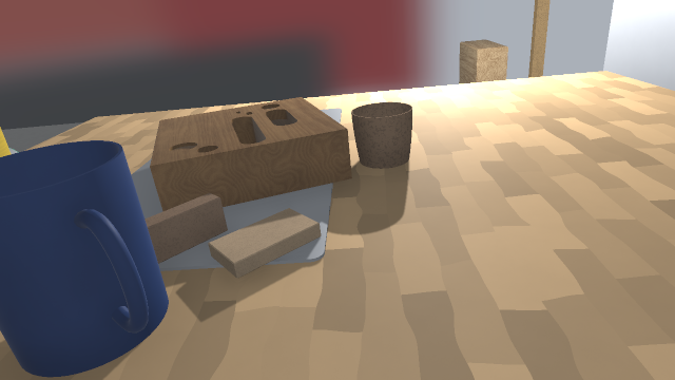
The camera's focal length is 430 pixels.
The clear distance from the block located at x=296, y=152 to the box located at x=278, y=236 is 6.7 cm.
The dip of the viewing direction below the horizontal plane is 24 degrees.
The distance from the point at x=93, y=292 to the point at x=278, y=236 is 14.4 cm.
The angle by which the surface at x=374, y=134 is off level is 86 degrees.
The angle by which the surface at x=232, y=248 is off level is 0 degrees.
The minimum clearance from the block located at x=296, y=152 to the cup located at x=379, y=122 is 2.3 cm.
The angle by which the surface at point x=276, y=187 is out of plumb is 0 degrees.
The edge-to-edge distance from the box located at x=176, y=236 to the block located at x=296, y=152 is 4.0 cm.
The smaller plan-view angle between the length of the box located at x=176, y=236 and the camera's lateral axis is 45 degrees.
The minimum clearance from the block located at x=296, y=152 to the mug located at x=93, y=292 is 10.1 cm.
